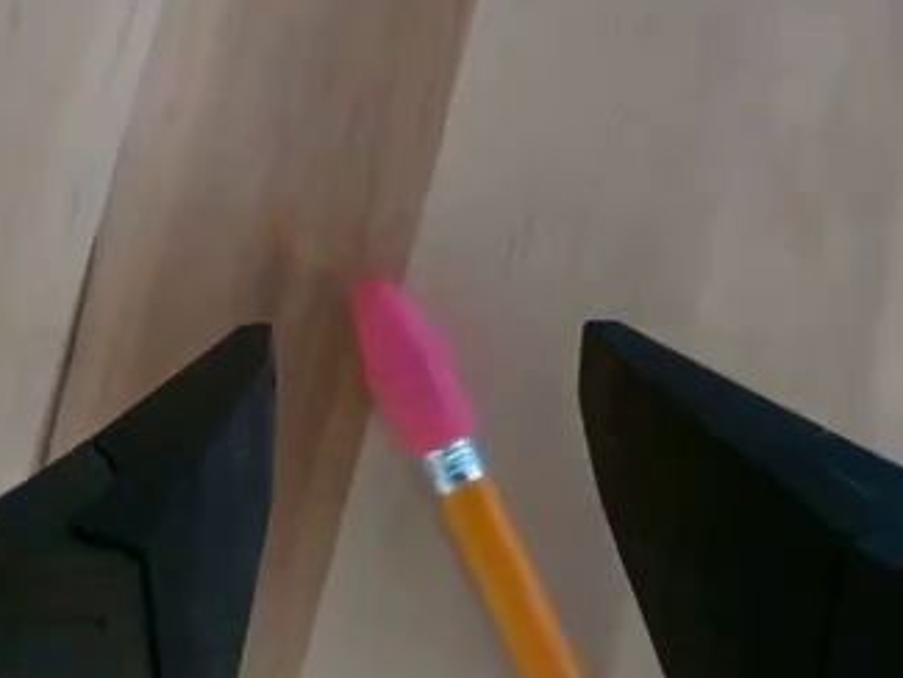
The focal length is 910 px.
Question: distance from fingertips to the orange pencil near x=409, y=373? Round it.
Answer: About 2cm

